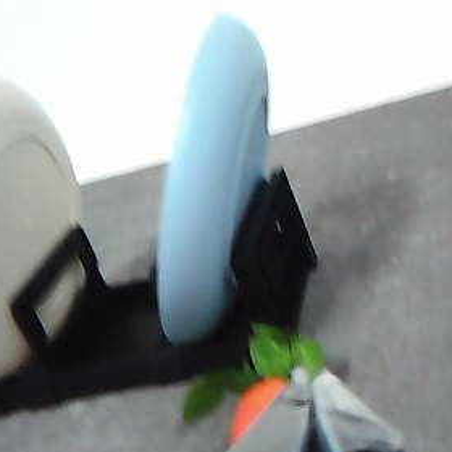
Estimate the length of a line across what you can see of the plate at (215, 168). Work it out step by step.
Physical size ≈ 17.9 cm
Edge pixels: (174, 343), (249, 31)
Size in pixels = √((249 − 174)² + (343 − 31)²) = 321 px
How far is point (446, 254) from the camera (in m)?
0.48
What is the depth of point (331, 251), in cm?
53.7
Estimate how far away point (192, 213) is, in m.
0.36
